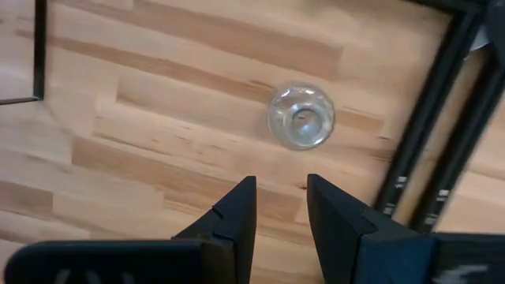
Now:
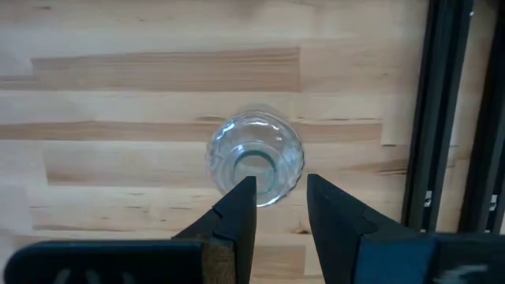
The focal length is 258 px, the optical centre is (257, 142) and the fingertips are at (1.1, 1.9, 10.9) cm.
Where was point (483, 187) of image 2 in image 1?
[438, 184]
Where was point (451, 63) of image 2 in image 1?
[443, 91]
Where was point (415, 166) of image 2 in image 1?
[397, 158]
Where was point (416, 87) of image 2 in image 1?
[414, 101]
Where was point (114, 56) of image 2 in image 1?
[201, 14]
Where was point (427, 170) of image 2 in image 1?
[405, 162]
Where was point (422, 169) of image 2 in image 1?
[402, 161]
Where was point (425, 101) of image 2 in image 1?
[418, 113]
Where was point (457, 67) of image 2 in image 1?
[445, 94]
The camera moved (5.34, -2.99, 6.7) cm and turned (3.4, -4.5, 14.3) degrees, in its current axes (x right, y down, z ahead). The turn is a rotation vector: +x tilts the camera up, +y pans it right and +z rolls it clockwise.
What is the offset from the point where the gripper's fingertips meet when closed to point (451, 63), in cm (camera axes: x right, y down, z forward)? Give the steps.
Same point in image 1: (443, 91)
Lens distortion: small
Corrected for the turn = (443, 91) rotated by (-3.4, 4.5, -14.3) degrees = (454, 55)
Disparity in y = 55 - 63 = -8 px, too small to triangulate
Estimated depth ≈ 19.7 cm
Right of the camera ≈ 15.1 cm
Down from the camera ≈ -6.1 cm
From the fingertips = (right, down, depth) - fingertips = (15.1, -6.1, 19.7) - (1.1, 1.9, 10.9) = (14.0, -8.0, 8.8) cm
If I closed now, would that point be between the fingertips? no
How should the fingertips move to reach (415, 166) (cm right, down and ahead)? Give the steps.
Same point in image 1: (397, 158)
Lens distortion: small
Corrected for the turn = (397, 158) rotated by (-3.4, 4.5, -14.3) degrees = (426, 135)
Disparity in y = 135 - 166 = -31 px
Pixels from centre = 135 - 142 = -7 px
Depth = (focal length × move down - pixels from centre × move ahead) / disparity = (258 × (-2.99) - (-7) × 6.7) / (-31) = (-771.42 - (-46.9)) / (-31) = -724.52 / (-31) = 23.4 cm
Right of the camera ≈ 14.5 cm
Down from the camera ≈ 2.2 cm
From the fingertips = (right, down, depth) - fingertips = (14.5, 2.2, 23.4) - (1.1, 1.9, 10.9) = (13.4, 0.3, 12.5) cm
If I closed now, would that point be between the fingertips? no
